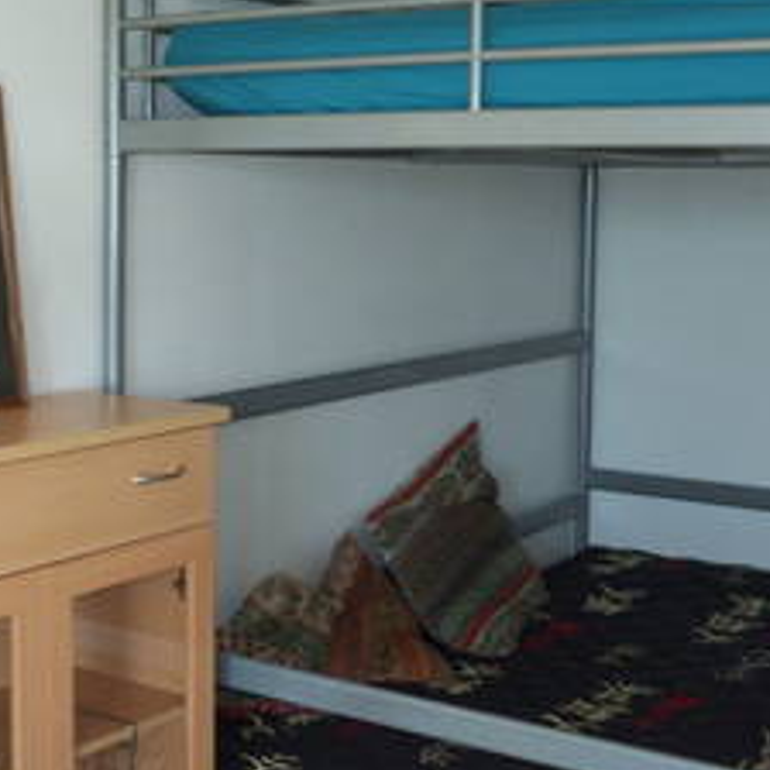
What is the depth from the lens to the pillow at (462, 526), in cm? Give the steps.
Edges: (398, 488), (515, 647)
Actual size across the line of sight ≈ 44.0 cm
Size in the image = sqrt((515 - 398)^2 + (647 - 488)^2) = 197 px
Focal length ≈ 1500 px
Depth = focal length * actual size / size in the image = 1500 * 44.0 / 197 = 335.0 cm
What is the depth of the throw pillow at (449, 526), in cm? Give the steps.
Edges: (395, 489), (513, 651)
Actual size across the line of sight ≈ 44.4 cm
Size in the image = sqrt((513 - 395)^2 + (651 - 489)^2) = 200 px
Depth = focal length * actual size / size in the image = 1500 * 44.4 / 200 = 333.0 cm
